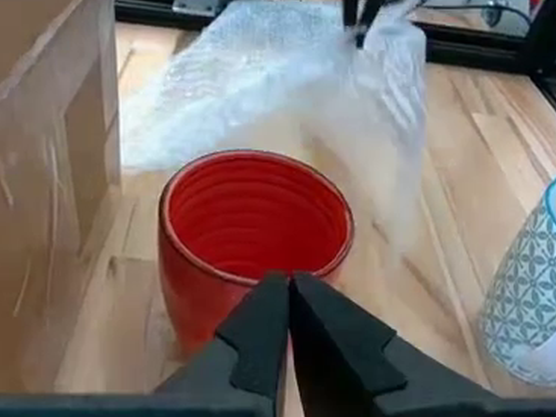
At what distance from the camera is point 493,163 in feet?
1.553

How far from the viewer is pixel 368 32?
32.7 centimetres

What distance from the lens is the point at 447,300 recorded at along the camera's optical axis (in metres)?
0.344

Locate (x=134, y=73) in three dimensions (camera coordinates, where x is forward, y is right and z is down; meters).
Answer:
(0.484, -0.146, -0.136)

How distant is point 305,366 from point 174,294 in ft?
0.469

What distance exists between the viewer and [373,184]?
42.1 centimetres

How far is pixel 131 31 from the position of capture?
0.545 metres

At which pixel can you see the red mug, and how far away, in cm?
(255, 225), 26.6 cm

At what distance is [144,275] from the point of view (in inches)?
12.41

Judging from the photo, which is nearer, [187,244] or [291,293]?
[291,293]

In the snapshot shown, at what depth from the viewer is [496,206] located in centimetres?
42.6

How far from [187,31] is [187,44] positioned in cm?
3.5

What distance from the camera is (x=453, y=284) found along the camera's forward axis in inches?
13.97

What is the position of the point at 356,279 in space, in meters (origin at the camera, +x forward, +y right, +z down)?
(0.343, 0.053, 0.049)

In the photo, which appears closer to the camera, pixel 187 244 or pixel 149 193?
pixel 187 244

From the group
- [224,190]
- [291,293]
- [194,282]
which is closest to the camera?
[291,293]

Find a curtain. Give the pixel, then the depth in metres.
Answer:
(362, 73), 0.345 metres

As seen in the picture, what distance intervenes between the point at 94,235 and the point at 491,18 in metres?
0.651

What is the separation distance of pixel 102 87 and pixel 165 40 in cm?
30.3
